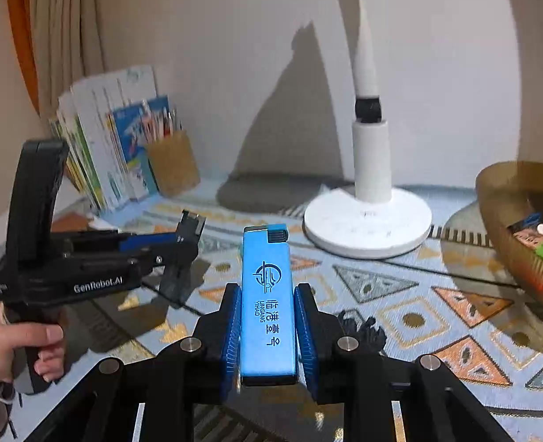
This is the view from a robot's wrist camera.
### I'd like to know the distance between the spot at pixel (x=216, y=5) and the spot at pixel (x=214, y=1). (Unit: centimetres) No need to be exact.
around 1 centimetre

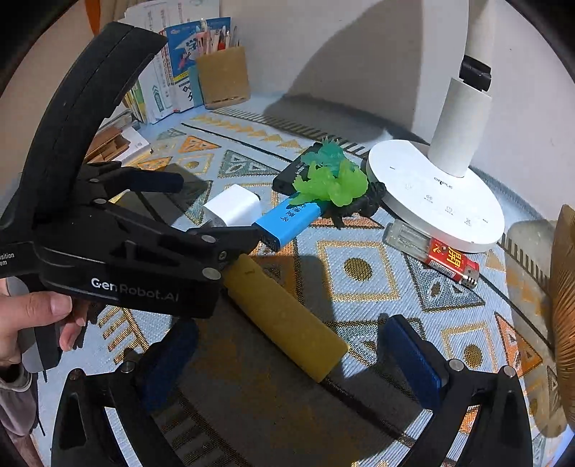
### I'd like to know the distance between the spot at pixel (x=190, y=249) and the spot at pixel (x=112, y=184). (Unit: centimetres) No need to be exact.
around 9 centimetres

